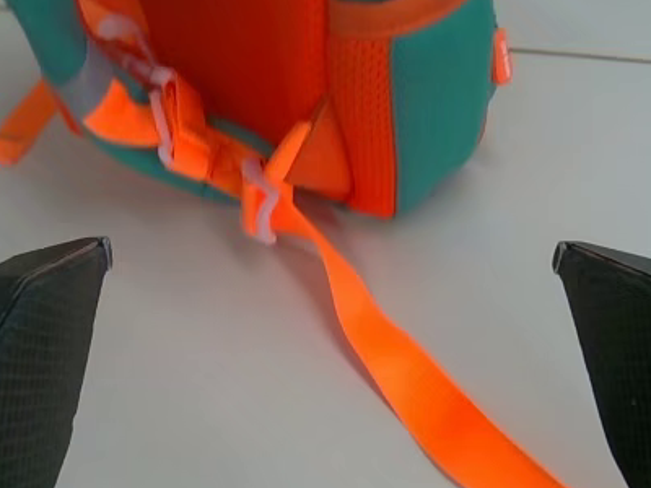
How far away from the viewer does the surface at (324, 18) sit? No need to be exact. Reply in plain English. The camera is 0.20m from the surface at (324, 18).
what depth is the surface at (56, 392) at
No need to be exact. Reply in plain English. Roughly 0.08m from the viewpoint.
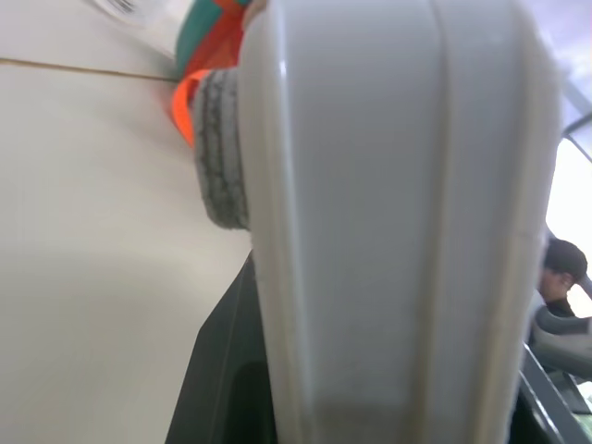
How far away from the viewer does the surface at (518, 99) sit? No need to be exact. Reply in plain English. The camera is 0.05m from the surface at (518, 99).
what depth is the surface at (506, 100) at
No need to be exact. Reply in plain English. Roughly 0.05m from the viewpoint.
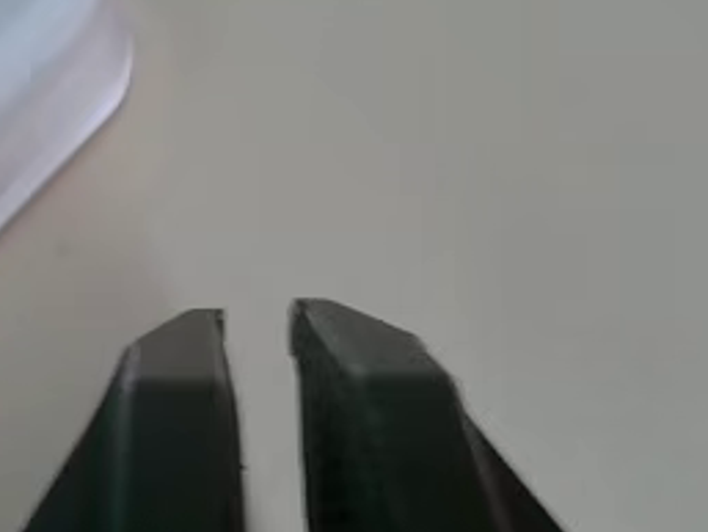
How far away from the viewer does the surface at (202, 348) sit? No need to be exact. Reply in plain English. The camera is 0.08m from the surface at (202, 348).
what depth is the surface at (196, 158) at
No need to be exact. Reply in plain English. Roughly 0.15m from the viewpoint.
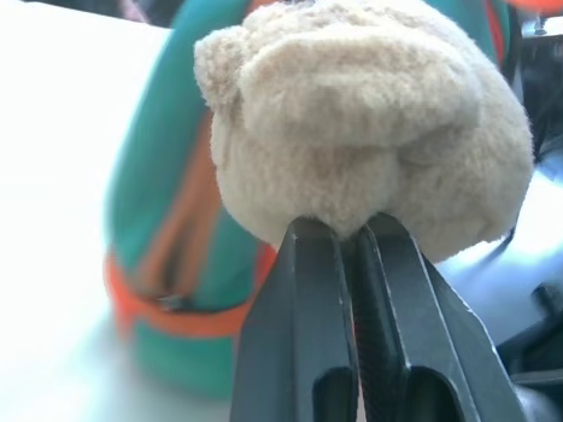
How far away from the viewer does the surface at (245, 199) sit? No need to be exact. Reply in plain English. The camera is 0.10m from the surface at (245, 199).
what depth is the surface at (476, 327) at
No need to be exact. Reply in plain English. Roughly 0.07m from the viewpoint.
